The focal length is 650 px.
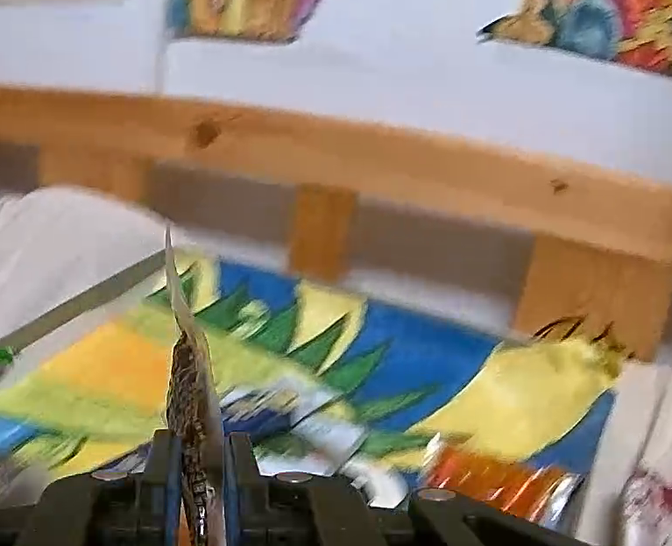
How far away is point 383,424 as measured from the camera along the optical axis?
1.254 feet

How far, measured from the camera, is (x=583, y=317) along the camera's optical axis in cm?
46.9

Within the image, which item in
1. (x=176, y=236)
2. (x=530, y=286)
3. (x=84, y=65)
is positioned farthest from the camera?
(x=84, y=65)

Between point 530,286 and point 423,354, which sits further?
point 530,286

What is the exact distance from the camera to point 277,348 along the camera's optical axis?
1.468 ft

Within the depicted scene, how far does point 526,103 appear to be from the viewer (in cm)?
51.2

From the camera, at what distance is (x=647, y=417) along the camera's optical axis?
36.0cm

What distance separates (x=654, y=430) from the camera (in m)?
0.34

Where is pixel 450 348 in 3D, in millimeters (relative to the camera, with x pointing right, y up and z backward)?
(77, -49, -431)

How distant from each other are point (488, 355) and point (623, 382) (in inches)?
3.64

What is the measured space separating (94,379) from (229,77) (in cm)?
30.8

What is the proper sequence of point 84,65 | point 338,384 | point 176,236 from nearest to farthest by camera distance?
1. point 338,384
2. point 176,236
3. point 84,65

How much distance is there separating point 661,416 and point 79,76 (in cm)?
60.0

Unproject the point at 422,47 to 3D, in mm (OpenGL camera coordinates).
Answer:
(78, 187, -526)

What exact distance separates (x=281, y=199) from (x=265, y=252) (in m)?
0.05

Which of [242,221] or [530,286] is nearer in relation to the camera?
[530,286]

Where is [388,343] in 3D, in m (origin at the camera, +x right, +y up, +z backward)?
(0.036, -0.047, -0.441)

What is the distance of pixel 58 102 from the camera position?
1.821 feet

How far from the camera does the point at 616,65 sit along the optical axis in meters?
0.48

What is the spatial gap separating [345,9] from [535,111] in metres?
0.18

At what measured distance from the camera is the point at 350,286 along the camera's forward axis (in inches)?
20.89

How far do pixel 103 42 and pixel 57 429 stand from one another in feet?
1.36

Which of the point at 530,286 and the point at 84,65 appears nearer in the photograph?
the point at 530,286
